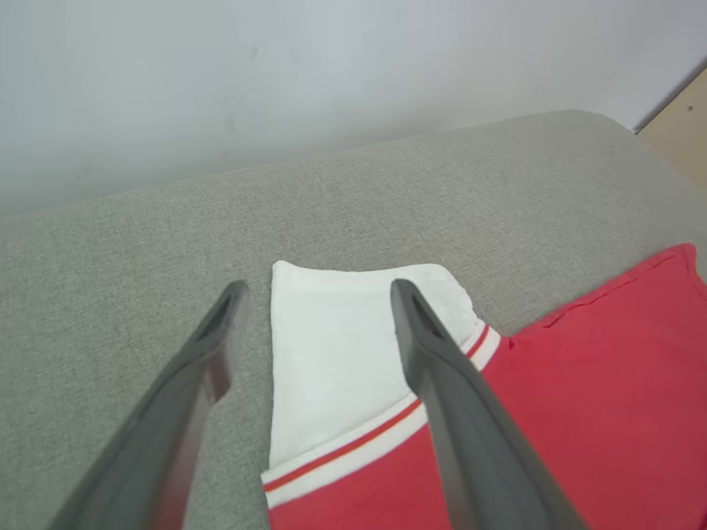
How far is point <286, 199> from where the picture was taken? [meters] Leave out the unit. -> 0.263
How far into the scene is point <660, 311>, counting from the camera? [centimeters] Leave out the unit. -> 31.4
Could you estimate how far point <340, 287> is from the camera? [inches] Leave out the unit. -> 9.0
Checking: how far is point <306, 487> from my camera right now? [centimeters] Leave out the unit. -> 16.7
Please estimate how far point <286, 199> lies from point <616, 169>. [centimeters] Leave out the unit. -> 41.2
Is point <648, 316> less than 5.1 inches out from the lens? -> No
